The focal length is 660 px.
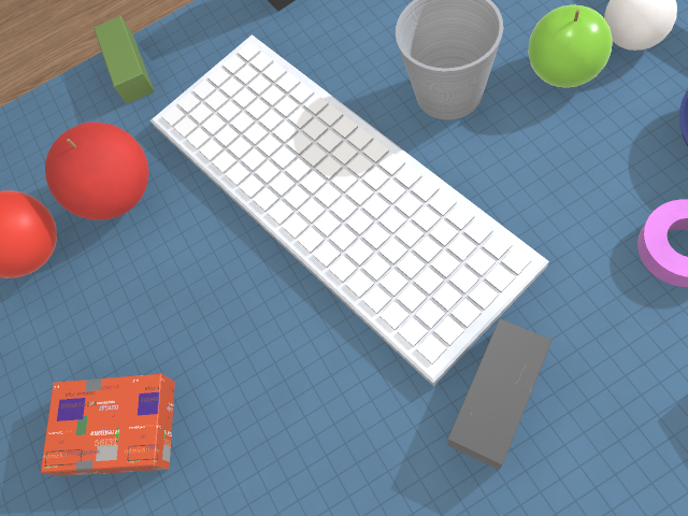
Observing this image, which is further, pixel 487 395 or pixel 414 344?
pixel 414 344

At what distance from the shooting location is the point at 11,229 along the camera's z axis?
529mm

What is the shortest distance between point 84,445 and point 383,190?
0.989ft

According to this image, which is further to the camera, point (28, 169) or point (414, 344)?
point (28, 169)

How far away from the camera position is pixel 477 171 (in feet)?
1.826

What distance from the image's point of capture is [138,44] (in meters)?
0.673

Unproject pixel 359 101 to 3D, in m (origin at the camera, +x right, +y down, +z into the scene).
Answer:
(0.014, -0.144, 0.604)

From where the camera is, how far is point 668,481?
0.442m

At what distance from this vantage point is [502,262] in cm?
50.4

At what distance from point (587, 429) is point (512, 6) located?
1.284ft

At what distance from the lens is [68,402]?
0.498 m

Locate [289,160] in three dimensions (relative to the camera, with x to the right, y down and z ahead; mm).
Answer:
(-47, -84, 569)

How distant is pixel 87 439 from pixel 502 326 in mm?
315

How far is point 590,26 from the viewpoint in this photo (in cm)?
52.5

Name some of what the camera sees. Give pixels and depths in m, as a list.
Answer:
- keyboard (352, 206): 0.542 m
- cup (448, 46): 0.581 m
- block (499, 393): 0.451 m
- box (109, 426): 0.486 m

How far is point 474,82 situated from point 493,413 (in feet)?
0.853

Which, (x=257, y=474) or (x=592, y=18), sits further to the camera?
(x=592, y=18)

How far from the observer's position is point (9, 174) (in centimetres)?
63.1
